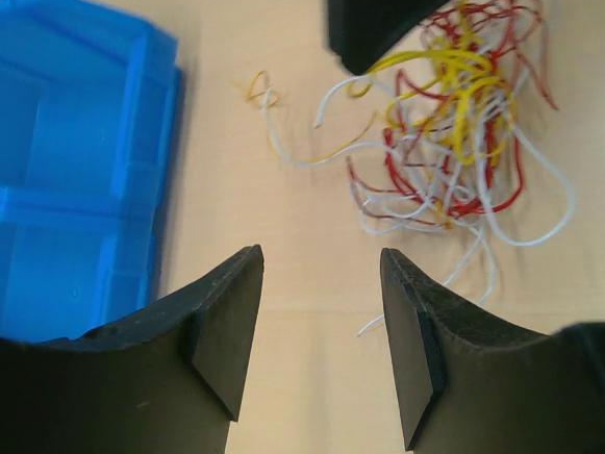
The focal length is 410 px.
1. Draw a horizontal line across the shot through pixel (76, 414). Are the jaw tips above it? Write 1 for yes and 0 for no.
1
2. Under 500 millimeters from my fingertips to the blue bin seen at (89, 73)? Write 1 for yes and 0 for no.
1
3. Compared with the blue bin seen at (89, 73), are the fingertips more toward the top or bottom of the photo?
bottom
